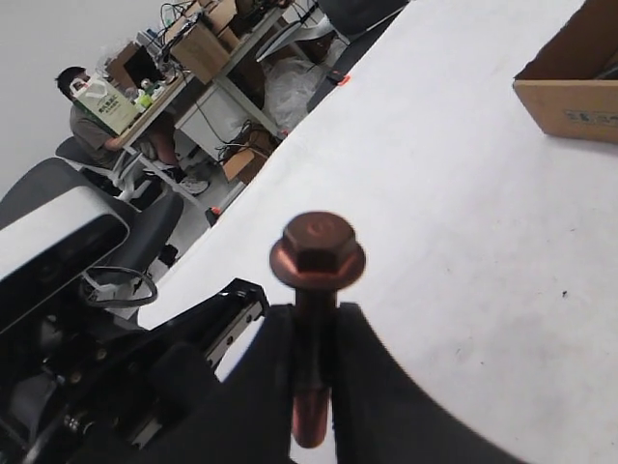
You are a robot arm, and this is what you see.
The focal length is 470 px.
(1) What's the as-the-crow-flies distance from the point at x=104, y=246 to the point at x=208, y=275?
(A) 43.2 cm (B) 26.9 cm (C) 16.8 cm
Solution: (A) 43.2 cm
(2) From this vantage point, how far off is the point at x=29, y=128?
(A) 173.9 cm (B) 327.0 cm
Solution: (B) 327.0 cm
(3) Is the point at x=269, y=84 at less than 500 cm from the camera?
(A) Yes (B) No
Solution: (A) Yes
(4) what is distance of the point at x=208, y=275 to the camera
(A) 269.4 cm (B) 126.4 cm (C) 59.3 cm
Solution: (C) 59.3 cm
(5) Work out how far the point at x=598, y=276 is from the camera's viewpoint.
(A) 44.0 cm (B) 78.2 cm (C) 24.8 cm
Solution: (C) 24.8 cm
(6) Along the viewing direction, how far away is the point at x=525, y=313?
(A) 17.0 cm (B) 26.2 cm
Solution: (B) 26.2 cm
